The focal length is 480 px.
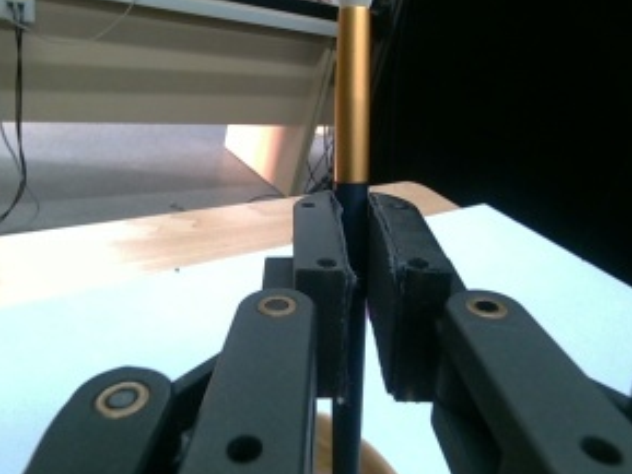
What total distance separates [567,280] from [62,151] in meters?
1.939

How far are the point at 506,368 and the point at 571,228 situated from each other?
1.235 meters

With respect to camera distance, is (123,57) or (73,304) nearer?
(73,304)

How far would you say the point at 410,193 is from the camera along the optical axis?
1.933 ft

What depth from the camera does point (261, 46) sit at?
156.2cm

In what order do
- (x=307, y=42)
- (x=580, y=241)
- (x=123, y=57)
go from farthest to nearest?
(x=307, y=42), (x=123, y=57), (x=580, y=241)

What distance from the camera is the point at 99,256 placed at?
0.338 metres

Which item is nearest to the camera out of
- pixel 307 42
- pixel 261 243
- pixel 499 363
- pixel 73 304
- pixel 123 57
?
pixel 499 363

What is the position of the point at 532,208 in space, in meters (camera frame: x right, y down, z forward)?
(0.547, -0.073, 1.212)

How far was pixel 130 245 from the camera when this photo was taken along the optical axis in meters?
0.358

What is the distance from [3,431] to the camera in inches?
7.69

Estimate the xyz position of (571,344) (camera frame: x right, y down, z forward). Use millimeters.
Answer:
(192, 80, 361)

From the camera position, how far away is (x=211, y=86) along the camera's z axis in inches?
60.44

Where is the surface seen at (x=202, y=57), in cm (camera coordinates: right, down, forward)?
(-35.6, -56.1, 146.1)

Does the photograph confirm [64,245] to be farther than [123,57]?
No

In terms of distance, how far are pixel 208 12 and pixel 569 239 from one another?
1.142 metres

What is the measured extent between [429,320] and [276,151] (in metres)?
1.973

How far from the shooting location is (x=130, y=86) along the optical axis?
137.6cm

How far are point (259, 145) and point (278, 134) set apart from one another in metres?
0.162

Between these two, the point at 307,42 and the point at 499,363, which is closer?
the point at 499,363

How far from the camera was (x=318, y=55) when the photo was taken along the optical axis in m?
1.712

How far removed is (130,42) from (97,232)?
3.775ft

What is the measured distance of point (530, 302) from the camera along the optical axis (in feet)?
1.304
